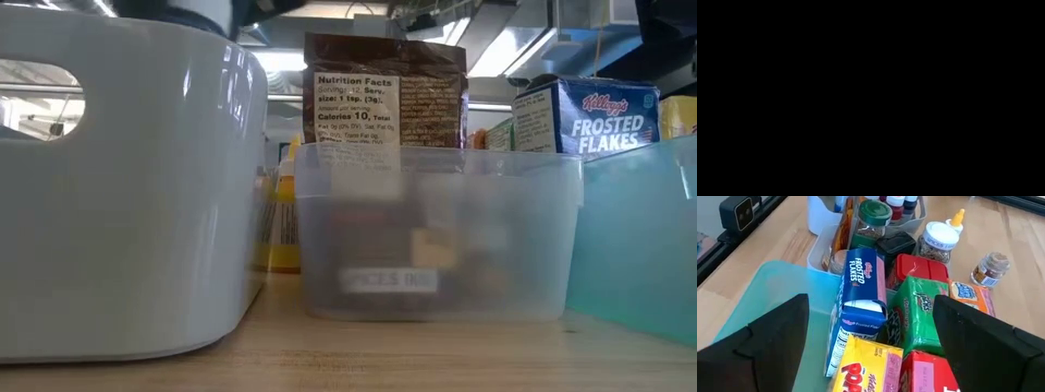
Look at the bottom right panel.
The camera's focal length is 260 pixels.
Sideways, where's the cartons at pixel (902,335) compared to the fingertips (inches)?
Close to 1.4 in right.
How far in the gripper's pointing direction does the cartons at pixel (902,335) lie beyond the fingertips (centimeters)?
9.1 cm along the approach axis.
